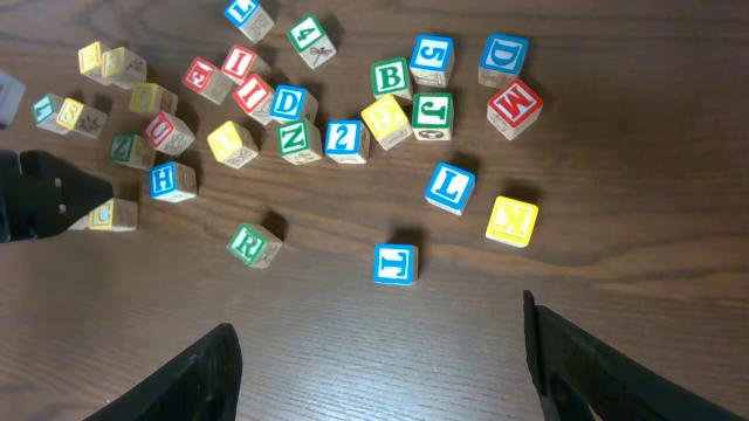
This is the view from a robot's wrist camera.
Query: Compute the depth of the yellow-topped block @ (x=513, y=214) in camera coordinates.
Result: The yellow-topped block @ (x=513, y=214) appears at a camera distance of 27.4 cm.
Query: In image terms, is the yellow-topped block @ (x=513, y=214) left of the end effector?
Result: no
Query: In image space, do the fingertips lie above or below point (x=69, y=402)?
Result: The fingertips appear above point (x=69, y=402) in the photo.
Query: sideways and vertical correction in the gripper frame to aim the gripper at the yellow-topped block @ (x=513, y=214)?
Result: Aligning the claw with the yellow-topped block @ (x=513, y=214) in the tool frame takes 10.2 cm right and 4.7 cm down.
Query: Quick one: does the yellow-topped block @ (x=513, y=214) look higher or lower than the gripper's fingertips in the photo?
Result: In the photo, the yellow-topped block @ (x=513, y=214) appears higher than the gripper's fingertips.
